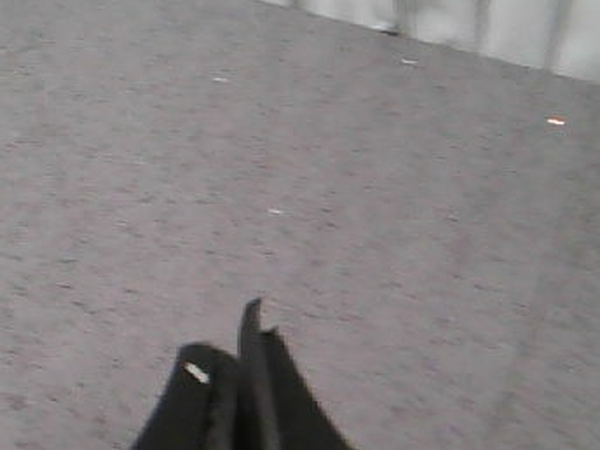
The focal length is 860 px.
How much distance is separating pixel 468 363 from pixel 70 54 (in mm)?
351

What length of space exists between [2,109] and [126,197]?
12.4 centimetres

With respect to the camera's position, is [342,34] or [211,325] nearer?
[211,325]

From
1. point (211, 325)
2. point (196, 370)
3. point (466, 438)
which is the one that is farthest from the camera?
point (211, 325)

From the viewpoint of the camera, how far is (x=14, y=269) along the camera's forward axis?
1.548ft

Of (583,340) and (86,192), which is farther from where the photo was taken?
(86,192)

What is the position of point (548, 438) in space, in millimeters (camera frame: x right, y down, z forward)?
(115, 99, 425)

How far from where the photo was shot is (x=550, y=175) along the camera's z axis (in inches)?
21.44

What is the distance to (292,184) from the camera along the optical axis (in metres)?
0.53

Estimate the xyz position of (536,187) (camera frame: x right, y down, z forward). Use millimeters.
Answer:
(142, -23, 537)

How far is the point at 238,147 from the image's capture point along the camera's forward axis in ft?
1.80

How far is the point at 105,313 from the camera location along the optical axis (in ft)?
1.50

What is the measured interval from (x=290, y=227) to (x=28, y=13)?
0.29m

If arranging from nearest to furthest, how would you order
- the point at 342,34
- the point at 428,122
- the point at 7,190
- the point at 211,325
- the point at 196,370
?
the point at 196,370
the point at 211,325
the point at 7,190
the point at 428,122
the point at 342,34

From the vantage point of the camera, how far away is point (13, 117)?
1.827 feet

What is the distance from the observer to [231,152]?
1.784ft

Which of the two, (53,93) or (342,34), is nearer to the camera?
(53,93)

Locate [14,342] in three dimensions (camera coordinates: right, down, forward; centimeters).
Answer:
(-14.8, 6.1, 44.0)

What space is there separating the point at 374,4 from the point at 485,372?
29.9 cm

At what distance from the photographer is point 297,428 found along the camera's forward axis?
90 mm

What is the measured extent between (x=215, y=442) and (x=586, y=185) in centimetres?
48.9

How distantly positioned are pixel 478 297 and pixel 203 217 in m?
0.16

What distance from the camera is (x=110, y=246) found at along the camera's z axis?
48.7 centimetres
